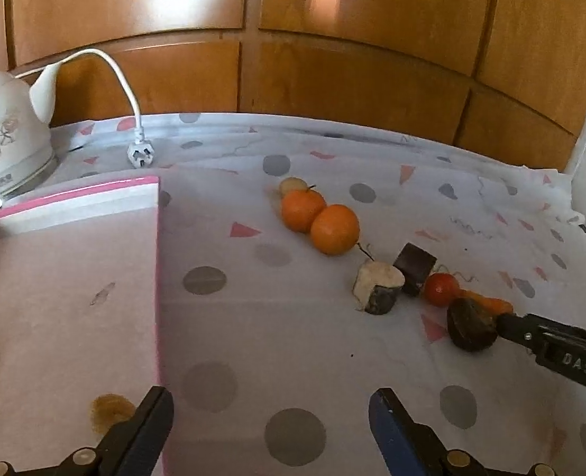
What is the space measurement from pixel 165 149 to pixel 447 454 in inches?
16.88

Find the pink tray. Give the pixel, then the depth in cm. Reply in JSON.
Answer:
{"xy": [70, 304], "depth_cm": 17.6}

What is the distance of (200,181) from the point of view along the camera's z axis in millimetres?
309

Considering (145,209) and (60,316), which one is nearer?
(60,316)

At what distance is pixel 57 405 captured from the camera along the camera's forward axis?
0.395ft

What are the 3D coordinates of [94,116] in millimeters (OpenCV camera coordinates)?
(-300, -208, 417)

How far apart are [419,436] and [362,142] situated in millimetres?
480

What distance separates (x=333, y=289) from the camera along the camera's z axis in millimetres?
227

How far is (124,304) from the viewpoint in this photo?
0.183 metres

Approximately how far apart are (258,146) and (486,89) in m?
0.438

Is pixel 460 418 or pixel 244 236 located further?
pixel 244 236

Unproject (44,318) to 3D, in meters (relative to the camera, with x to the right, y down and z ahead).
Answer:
(-0.163, 0.045, 0.164)

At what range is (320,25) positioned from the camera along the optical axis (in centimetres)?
40.6

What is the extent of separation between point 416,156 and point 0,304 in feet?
1.810

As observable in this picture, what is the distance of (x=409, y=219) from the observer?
1.097 feet

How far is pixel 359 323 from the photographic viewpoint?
0.204 meters

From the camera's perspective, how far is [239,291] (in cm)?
21.0

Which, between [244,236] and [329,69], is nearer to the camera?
[244,236]
